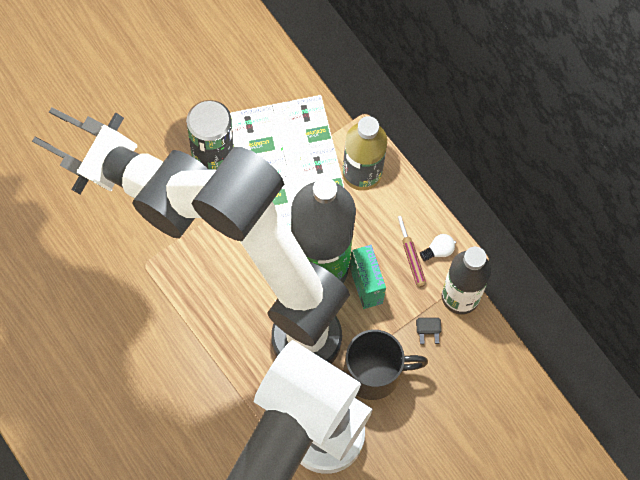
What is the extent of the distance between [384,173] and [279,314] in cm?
39.2

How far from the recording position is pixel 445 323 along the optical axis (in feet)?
7.016

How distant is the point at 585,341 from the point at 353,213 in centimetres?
110.5

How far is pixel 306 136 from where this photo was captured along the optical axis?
2.221 meters

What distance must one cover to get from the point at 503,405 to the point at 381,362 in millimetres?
188

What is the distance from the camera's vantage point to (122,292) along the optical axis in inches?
84.36

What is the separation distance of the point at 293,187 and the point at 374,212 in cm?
12.9

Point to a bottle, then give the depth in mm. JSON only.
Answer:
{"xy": [364, 154], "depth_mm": 2089}

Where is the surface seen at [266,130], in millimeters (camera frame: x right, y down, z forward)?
(-82, -169, 2222)

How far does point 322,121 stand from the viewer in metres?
2.230

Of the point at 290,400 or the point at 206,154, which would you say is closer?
the point at 290,400

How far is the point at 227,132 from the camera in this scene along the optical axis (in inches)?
83.05

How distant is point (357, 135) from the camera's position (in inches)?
81.79

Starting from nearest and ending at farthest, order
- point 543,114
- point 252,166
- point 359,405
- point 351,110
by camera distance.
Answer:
point 252,166, point 359,405, point 543,114, point 351,110

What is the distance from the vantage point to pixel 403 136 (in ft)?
9.991

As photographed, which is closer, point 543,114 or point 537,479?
point 537,479

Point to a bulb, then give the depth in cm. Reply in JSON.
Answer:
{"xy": [439, 247], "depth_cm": 214.5}

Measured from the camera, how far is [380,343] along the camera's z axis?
209.8 centimetres

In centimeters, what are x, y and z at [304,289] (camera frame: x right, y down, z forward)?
(-2.0, 6.5, 188.1)
